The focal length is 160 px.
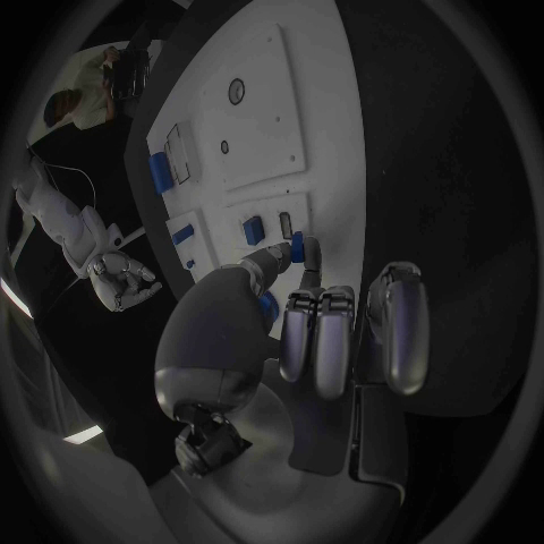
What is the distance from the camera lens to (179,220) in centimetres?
26.0

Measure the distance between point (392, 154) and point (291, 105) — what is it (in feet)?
0.29

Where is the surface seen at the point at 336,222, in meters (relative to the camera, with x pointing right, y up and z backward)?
(0.060, 0.038, -0.136)

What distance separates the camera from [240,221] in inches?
7.31

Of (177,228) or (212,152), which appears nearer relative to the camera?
(212,152)

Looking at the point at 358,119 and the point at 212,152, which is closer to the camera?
the point at 358,119

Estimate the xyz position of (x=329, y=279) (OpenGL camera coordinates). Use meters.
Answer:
(0.063, -0.006, -0.168)

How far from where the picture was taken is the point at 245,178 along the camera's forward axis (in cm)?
15.4

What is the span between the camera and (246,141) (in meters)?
0.13

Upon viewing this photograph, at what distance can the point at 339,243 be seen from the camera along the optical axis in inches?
5.63

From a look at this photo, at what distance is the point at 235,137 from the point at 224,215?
0.08 m

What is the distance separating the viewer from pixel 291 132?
109 millimetres

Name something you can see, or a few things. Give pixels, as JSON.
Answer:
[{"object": "small blue peg", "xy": [298, 248]}]

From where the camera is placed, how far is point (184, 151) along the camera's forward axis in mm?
167

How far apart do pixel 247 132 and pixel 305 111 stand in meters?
0.06

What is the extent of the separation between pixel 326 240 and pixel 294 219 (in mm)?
38

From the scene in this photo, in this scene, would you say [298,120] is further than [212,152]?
No

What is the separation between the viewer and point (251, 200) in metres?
0.17
